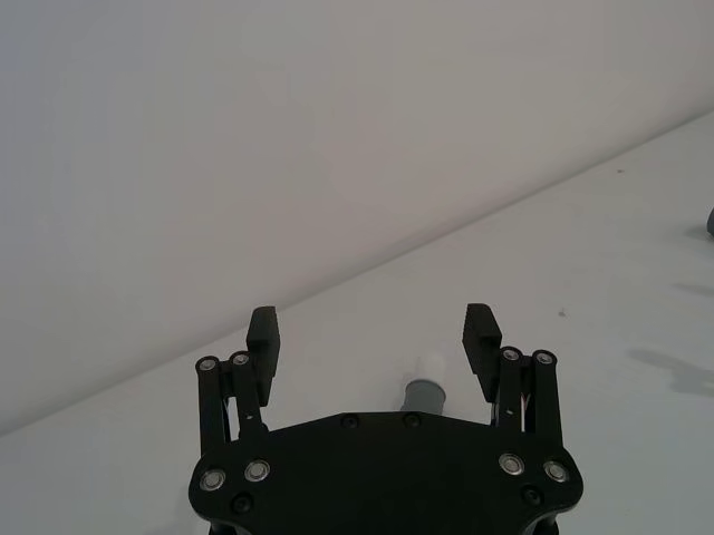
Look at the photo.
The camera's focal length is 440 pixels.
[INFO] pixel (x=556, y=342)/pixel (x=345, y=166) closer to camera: Pixel (x=556, y=342)
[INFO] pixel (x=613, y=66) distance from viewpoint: 49 centimeters
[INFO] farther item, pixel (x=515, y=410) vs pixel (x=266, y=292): Pixel (x=266, y=292)
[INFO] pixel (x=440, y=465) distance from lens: 9 centimeters
